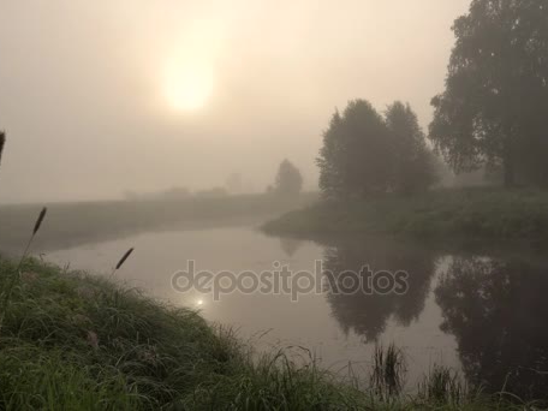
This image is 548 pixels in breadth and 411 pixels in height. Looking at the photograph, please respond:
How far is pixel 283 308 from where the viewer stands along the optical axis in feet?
35.4

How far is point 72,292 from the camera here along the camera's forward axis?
284 inches

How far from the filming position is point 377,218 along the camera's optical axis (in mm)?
27668

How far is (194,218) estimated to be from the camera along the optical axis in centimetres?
5240

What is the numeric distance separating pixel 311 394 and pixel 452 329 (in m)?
5.95

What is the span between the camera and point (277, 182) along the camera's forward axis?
207 feet

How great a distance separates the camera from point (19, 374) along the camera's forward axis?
3.48 m

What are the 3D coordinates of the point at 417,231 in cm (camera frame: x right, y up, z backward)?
(800, -144, -2260)

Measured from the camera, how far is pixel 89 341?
513 cm

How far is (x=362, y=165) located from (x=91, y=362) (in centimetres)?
2865

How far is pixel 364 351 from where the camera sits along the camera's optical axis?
300 inches

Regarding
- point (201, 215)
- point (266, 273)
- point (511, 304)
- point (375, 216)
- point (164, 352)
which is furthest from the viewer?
point (201, 215)

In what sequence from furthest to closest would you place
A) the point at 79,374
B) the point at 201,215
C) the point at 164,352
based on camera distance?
the point at 201,215 → the point at 164,352 → the point at 79,374

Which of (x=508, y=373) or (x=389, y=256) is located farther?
(x=389, y=256)

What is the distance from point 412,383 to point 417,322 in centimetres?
333

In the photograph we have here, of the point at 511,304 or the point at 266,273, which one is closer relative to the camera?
the point at 511,304

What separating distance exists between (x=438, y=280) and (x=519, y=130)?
1605 cm

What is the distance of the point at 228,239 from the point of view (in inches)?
1094

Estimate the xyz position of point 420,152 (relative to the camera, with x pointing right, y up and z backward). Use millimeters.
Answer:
(11074, 4042, -30751)

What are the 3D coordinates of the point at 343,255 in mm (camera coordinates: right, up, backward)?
(3210, -2312, -18920)

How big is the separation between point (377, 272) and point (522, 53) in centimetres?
1878

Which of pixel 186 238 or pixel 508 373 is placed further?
pixel 186 238

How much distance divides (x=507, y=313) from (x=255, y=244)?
16869 millimetres
